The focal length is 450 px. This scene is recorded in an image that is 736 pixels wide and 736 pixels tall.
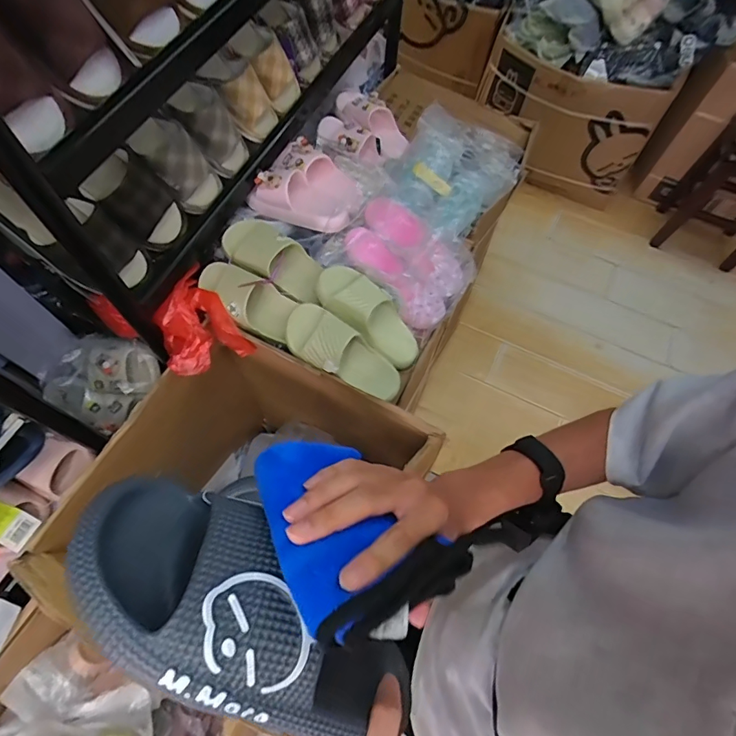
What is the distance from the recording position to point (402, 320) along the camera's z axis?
0.870 metres

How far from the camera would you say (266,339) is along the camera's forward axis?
82.4cm

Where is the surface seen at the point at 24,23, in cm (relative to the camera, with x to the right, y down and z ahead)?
(-36.0, -36.1, 47.3)

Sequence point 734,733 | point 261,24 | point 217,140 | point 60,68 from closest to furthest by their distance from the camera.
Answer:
point 734,733 → point 60,68 → point 217,140 → point 261,24

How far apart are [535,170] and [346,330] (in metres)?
1.699

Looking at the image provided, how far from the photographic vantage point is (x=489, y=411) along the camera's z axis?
1686 mm

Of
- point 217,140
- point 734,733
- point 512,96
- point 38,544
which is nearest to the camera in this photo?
point 734,733

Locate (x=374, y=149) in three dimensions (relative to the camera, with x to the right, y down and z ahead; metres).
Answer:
(0.015, -0.532, 1.099)

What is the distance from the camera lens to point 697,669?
0.234 metres

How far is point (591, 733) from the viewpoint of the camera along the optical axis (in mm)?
265

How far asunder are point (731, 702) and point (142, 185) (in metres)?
0.815

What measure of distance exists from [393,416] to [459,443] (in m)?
0.940

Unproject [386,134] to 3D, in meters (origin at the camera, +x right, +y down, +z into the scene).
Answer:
(0.047, -0.590, 1.140)

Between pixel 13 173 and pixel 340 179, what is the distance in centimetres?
62.3

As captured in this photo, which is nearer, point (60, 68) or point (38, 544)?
point (60, 68)

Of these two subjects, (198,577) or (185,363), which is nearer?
(198,577)

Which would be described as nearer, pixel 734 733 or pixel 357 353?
pixel 734 733

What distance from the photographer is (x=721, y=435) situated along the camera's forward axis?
1.098 ft

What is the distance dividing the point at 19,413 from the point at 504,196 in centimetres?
96.0

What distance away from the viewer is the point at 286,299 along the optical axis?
2.750ft

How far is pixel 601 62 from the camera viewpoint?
5.193 ft

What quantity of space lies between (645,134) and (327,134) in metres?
1.349

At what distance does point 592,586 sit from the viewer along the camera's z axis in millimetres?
342
